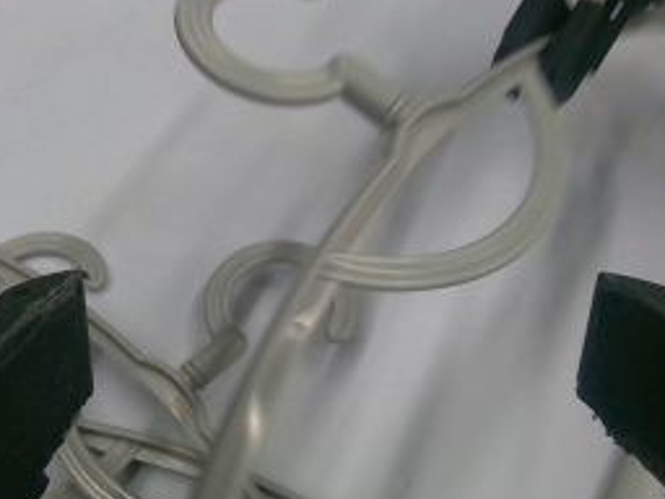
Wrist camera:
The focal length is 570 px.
Camera-to-point 445,411 range? Use inches. Approx. 9.6 inches.
I'd like the distance from the camera to point 642,152. Use inches. Approx. 13.7 inches.
Let me know the depth of point 619,1. Use inches. Approx. 8.1 inches.
Tell me how far into the scene point 263,55 sits, measured from the camera. Use inches. Approx. 14.5 inches.
How much distance lies between point 619,1 and point 263,55, point to point? Use inches. Approx. 8.8 inches.
Looking at this photo, is point 177,268 or point 22,35 farther from where the picture was taken? Point 22,35.
Camera distance of point 123,404? Use inches. Approx. 9.0 inches.
